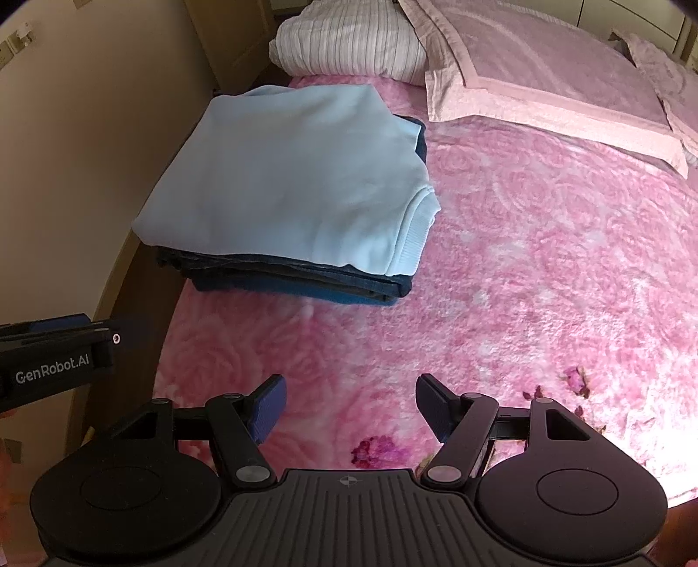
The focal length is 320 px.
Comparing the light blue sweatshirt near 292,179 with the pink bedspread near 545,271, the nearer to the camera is the light blue sweatshirt.
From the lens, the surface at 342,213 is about 0.238 metres away.
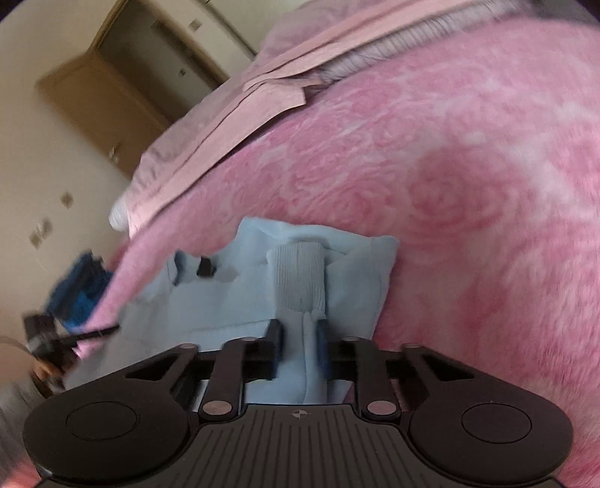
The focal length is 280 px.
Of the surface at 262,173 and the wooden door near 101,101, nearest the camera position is the surface at 262,173.
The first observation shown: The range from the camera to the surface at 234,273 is 0.339 metres.
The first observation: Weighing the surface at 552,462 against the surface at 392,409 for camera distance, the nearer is the surface at 552,462.
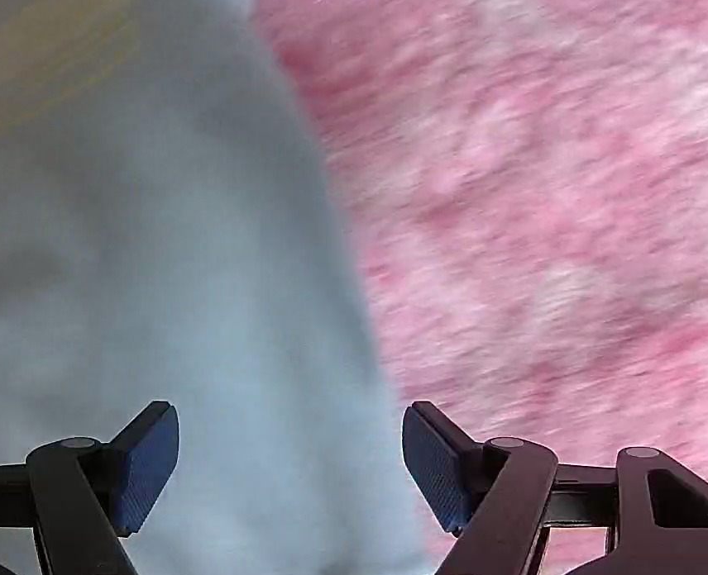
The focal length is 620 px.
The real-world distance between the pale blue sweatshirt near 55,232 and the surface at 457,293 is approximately 0.146 metres.
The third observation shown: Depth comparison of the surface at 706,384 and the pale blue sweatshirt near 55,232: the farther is the pale blue sweatshirt near 55,232.
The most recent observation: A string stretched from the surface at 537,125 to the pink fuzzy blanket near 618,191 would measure 0.037 metres.
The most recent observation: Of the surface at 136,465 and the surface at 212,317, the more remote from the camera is the surface at 212,317.
